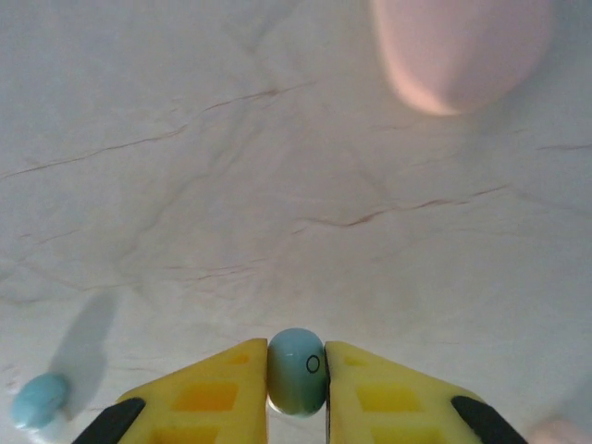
The pink oval case seen at (462,51) is at a depth of 11.5 centimetres.
The z-distance from the camera to the spot at pixel (293,347) is 8.7 centimetres.
From the pink oval case seen at (462,51) to the small teal earbud seen at (296,371) it is 10.9 centimetres.
The picture puts the spot at pixel (141,177) at a depth of 13.6 centimetres.
The Euclidean distance from the spot at pixel (351,218) to the spot at pixel (439,100) measures 4.8 centimetres.
